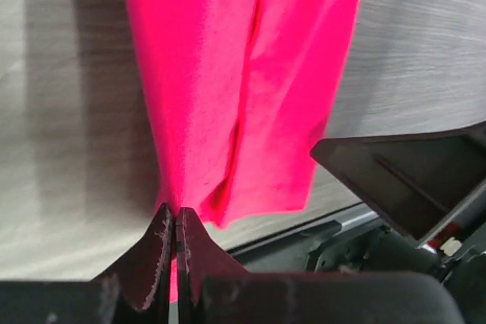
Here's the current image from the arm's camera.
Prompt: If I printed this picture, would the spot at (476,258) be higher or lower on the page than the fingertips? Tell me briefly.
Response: The spot at (476,258) is lower in the picture.

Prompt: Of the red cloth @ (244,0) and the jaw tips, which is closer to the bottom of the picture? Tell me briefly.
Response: The jaw tips are closer to the bottom edge than the red cloth @ (244,0).

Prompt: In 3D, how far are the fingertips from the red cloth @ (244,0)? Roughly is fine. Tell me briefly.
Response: The gap between the jaw tips and the red cloth @ (244,0) is about 0.11m.

